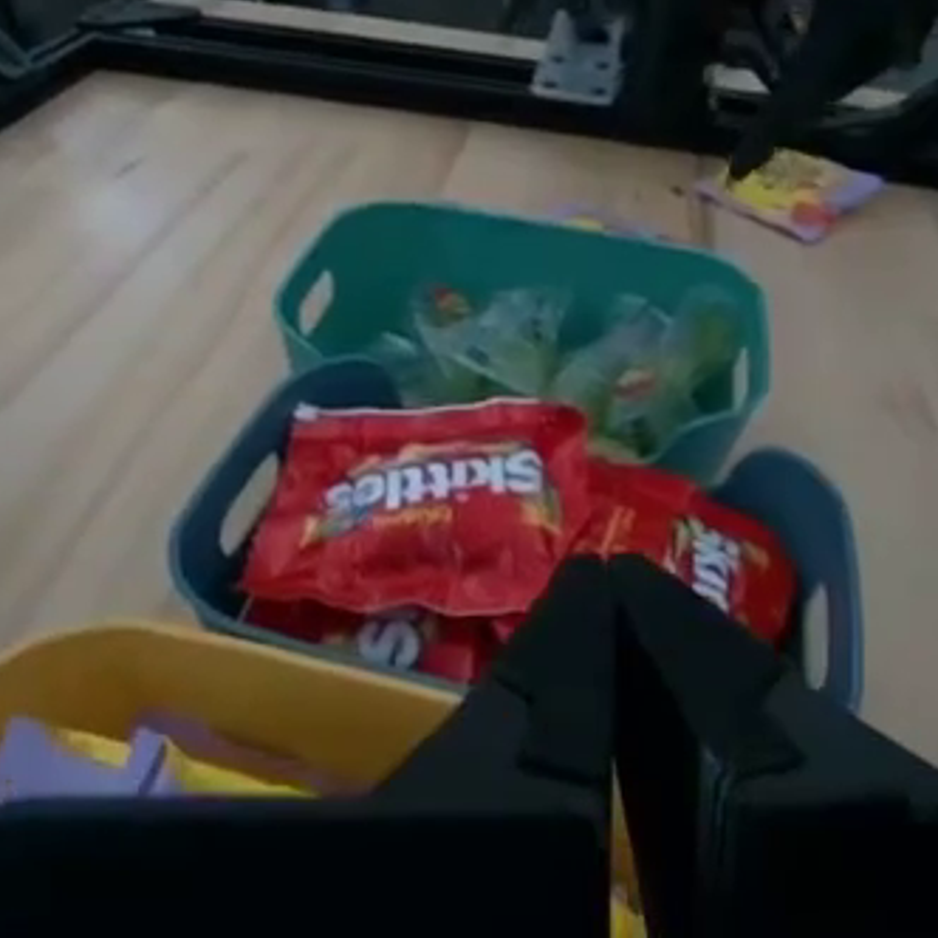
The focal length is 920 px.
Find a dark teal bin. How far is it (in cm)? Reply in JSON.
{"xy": [394, 247], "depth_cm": 34.3}
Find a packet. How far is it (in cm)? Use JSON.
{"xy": [425, 515], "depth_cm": 21.7}
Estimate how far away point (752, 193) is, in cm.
50.6
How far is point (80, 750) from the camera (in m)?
0.174
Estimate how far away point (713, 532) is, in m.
0.237
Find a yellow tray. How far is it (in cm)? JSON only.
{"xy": [317, 710], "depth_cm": 18.3}
